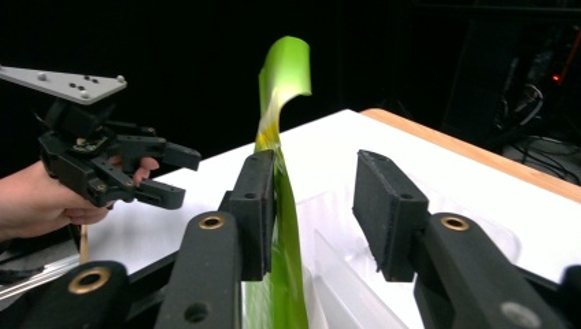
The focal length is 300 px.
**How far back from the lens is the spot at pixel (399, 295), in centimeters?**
About 26.6 cm.

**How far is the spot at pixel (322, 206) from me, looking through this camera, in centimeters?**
Maybe 26.4 cm.

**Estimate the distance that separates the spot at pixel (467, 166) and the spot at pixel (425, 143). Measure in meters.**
Estimated: 0.081 m.

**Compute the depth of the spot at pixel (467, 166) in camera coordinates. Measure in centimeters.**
Somewhere near 42.0 cm.

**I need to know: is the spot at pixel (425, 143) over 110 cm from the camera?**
no

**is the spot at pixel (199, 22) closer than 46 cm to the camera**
no

